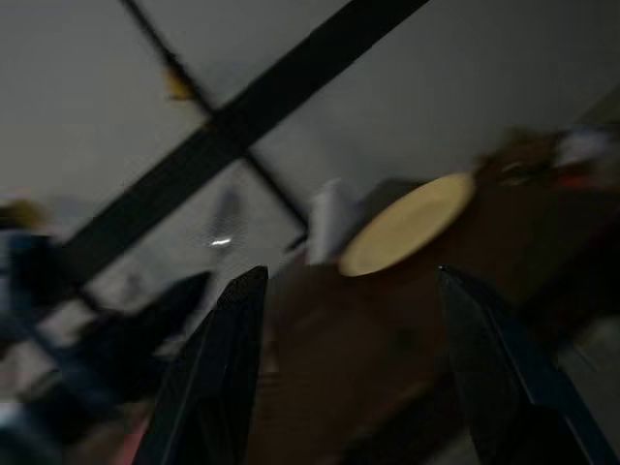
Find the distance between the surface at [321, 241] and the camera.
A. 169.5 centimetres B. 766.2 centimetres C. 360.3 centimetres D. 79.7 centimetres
D.
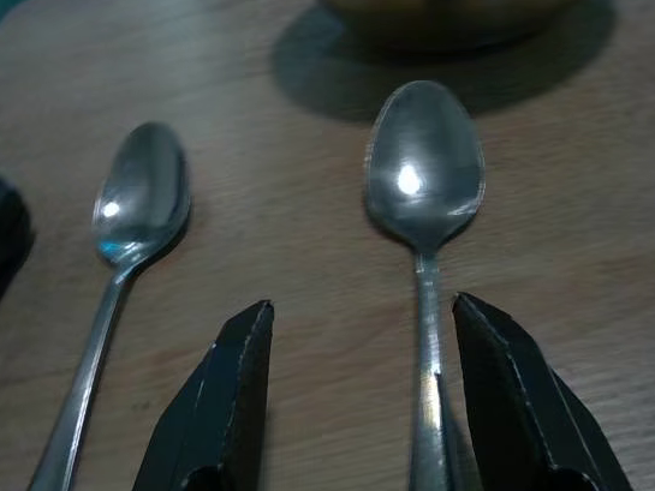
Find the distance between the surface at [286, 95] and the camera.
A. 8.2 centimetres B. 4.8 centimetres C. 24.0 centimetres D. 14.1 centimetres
C.
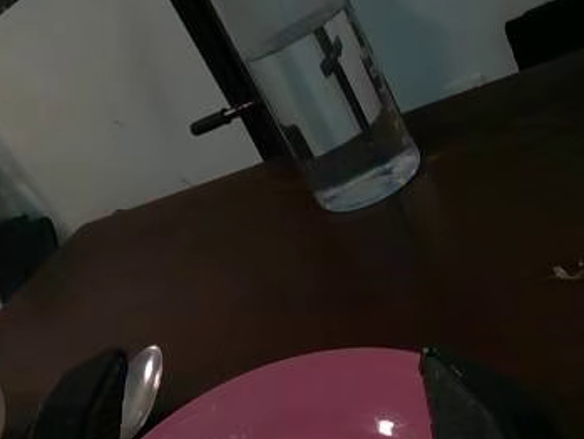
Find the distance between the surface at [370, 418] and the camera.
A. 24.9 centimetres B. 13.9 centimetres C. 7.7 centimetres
A.
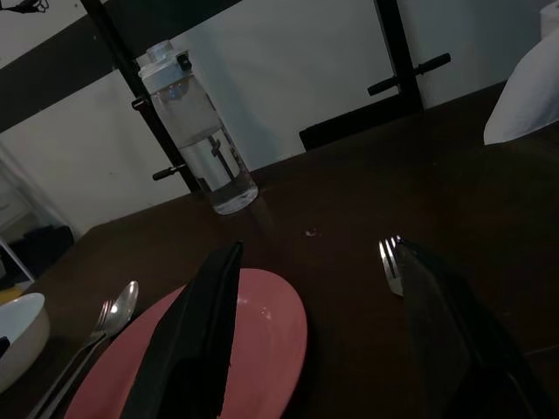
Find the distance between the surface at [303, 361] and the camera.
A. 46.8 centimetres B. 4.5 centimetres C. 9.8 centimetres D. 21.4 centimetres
D.
